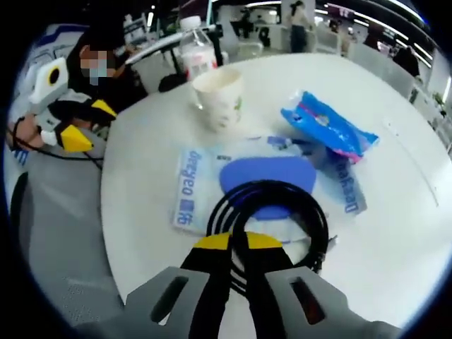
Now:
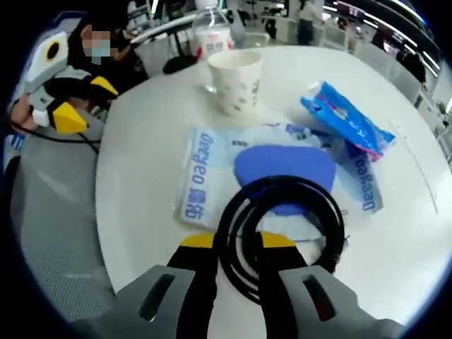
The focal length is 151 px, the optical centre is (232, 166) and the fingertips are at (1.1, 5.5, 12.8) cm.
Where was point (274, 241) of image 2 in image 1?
[259, 242]
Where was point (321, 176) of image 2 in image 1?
[302, 182]
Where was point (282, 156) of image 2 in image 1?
[263, 166]
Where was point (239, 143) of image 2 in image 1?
[224, 157]
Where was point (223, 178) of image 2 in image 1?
[209, 189]
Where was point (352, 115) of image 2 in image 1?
[333, 121]
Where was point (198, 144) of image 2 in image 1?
[186, 160]
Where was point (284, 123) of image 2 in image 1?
[265, 136]
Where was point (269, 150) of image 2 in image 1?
[251, 161]
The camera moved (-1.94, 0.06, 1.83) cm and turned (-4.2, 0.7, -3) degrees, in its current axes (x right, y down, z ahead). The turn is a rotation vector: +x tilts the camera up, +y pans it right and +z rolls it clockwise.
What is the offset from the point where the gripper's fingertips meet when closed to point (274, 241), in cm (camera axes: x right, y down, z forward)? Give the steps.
Match in image 1: (259, 242)
Lens distortion: too large to triangulate
Estimated depth ≈ 8.3 cm
Right of the camera ≈ 2.6 cm
Down from the camera ≈ 4.7 cm
From the fingertips = (right, down, depth) − fingertips = (2.6, 4.7, 8.3) − (1.1, 5.5, 12.8) = (1.5, -0.8, -4.5) cm
Would closing now pinch that exact spot? maybe
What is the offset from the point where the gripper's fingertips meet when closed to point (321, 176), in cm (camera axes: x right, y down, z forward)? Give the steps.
Match in image 1: (302, 182)
Lens distortion: too large to triangulate
Estimated depth ≈ 13.4 cm
Right of the camera ≈ 9.1 cm
Down from the camera ≈ 1.0 cm
From the fingertips = (right, down, depth) − fingertips = (9.1, 1.0, 13.4) − (1.1, 5.5, 12.8) = (8.0, -4.5, 0.6) cm
Would closing now pinch that exact spot? no
